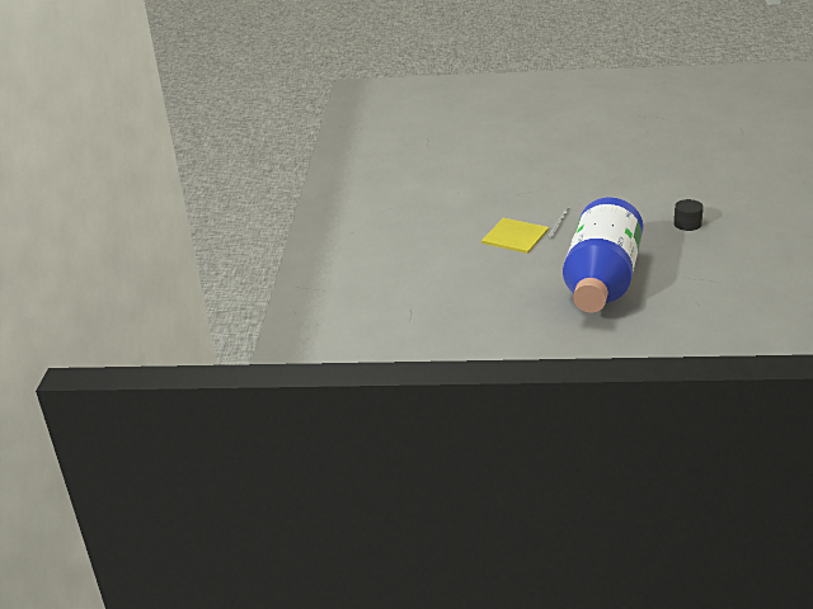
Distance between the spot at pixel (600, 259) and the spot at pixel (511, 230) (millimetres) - 180mm
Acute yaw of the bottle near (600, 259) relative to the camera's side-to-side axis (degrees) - 73 degrees
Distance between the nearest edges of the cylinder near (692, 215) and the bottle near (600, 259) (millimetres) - 70mm
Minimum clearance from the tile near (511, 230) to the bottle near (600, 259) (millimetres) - 50mm
